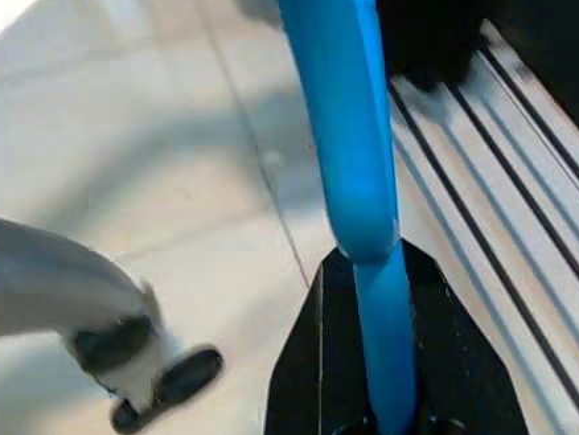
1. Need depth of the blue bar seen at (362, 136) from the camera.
Its depth is about 2.3 inches.
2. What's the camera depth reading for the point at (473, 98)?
It's 35.0 inches away.
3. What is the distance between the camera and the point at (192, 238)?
Estimated at 33.3 inches.
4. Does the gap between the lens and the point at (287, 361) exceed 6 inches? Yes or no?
no
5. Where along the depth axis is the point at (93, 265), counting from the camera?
About 19.1 inches from the camera.
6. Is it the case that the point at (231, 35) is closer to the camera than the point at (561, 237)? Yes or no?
no
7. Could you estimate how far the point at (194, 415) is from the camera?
It's 28.9 inches away.
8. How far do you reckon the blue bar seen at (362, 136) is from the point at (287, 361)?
The distance is about 1.3 inches.
